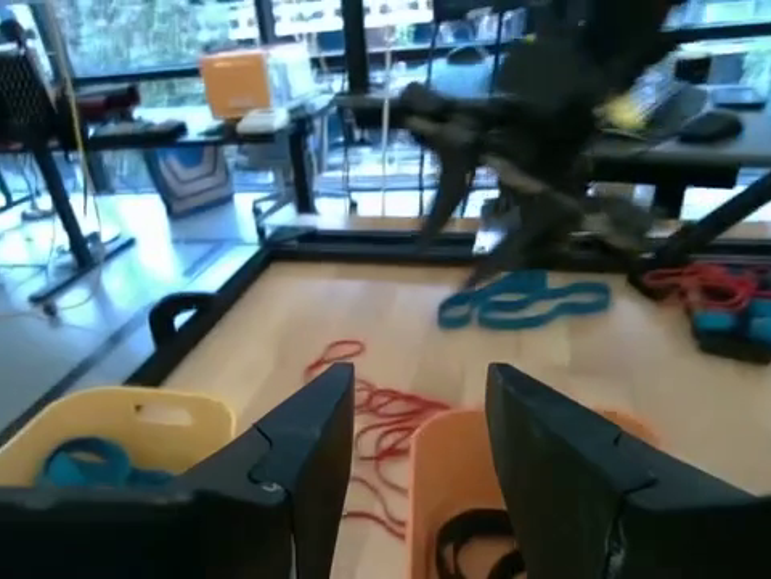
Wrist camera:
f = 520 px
Estimate how far from the lens the yellow basket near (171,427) is. Use centimeters. Format: JSON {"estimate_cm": 37.2}
how to center the jaws on the yellow basket? left or right, up or down, how much
Use centimeters. Format: JSON Count right and down as positive. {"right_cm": -15.9, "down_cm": 16.0}
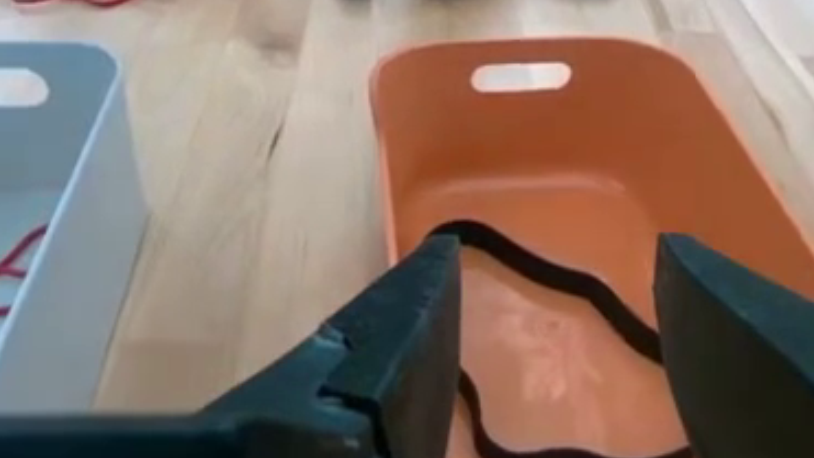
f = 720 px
Estimate how far from the lens the red-orange plastic tub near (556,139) is. Use centimeters. Format: JSON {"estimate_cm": 35.5}
